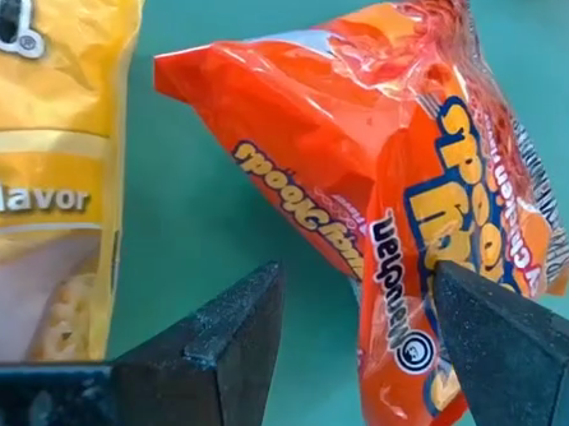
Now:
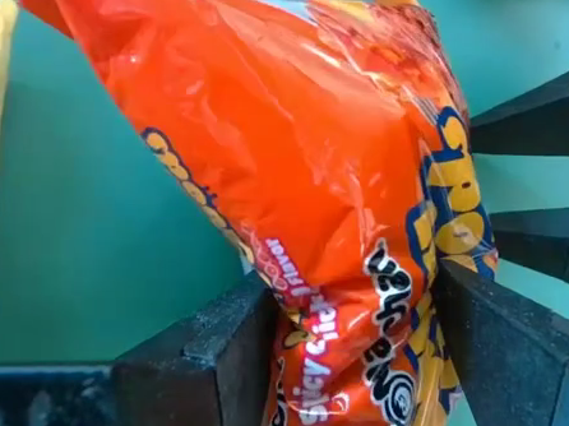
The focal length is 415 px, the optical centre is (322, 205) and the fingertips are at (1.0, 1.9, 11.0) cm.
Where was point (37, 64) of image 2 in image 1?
[152, 26]
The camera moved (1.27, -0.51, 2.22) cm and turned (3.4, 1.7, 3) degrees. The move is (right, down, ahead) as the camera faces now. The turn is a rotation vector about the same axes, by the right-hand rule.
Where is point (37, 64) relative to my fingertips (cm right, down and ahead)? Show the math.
In image 1: (152, 26)
Lens distortion: small
With the camera's turn undone = (152, 26) rotated by (-3.4, -1.7, -3) degrees = (133, 62)
Parallax in x = 133 − 37 = 96 px
Pixels from centre = 133 − 322 = -189 px
Depth = (focal length × move right − pixels from centre × move ahead) ÷ parallax = (415 × 1.27 − (-189) × 2.22) ÷ 96 = (527.05 − (-419.58)) ÷ 96 = 946.63 ÷ 96 = 9.9 cm
Right of the camera = (x − centre x) × depth ÷ focal length = (37 − 322) × 9.9 ÷ 415 = -6.8 cm
Down from the camera = (y − centre y) × depth ÷ focal length = (64 − 205) × 9.9 ÷ 415 = -3.4 cm
From the fingertips = (right, down, depth) − fingertips = (-6.8, -3.4, 9.9) − (1.0, 1.9, 11.0) = (-7.8, -5.3, -1.1) cm
Between the fingers? no
